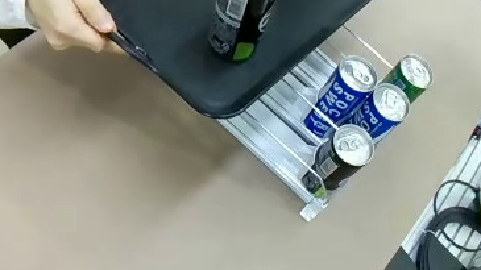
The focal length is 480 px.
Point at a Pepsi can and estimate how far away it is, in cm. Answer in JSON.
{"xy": [353, 79], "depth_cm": 54.6}
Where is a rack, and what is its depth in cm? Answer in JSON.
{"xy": [269, 128], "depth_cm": 65.7}
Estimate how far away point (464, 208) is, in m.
0.838
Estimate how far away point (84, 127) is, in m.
0.621
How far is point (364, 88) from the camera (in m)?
0.542
